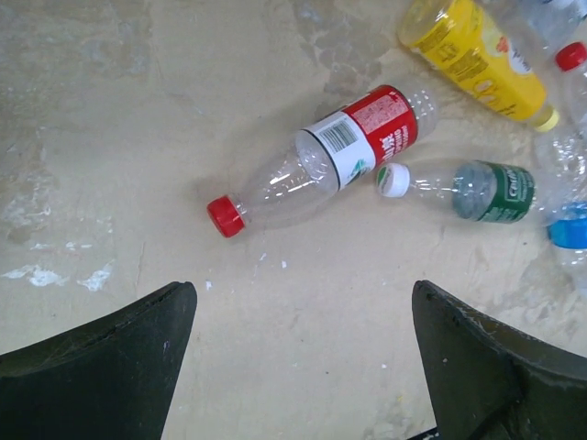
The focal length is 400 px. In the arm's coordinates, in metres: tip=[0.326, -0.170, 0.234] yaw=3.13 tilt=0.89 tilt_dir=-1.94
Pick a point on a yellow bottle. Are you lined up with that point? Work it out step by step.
Yellow bottle: at (449, 32)
Going straight down, the gripper lands at: (214, 244)
Error right in the picture ~ 0.193 m
Error up in the picture ~ 0.190 m
Picture right, in the arm's axes = (cos(yaw), sin(yaw)) = (cos(3.13), sin(3.13)) = (-1.000, 0.012)
Picture up, in the arm's axes = (-sin(yaw), cos(yaw)) = (-0.012, -1.000)
Move = error right * picture right + error up * picture up = 0.193 * (-1.000, 0.012) + 0.190 * (-0.012, -1.000) = (-0.195, -0.188) m
Goal = tip + move = (0.326, -0.170) + (-0.195, -0.188) = (0.131, -0.358) m
Distance to move = sqrt((-0.195)**2 + (-0.188)**2) = 0.271 m
Lined up (within 0.02 m)? 0.271 >= 0.02, so no
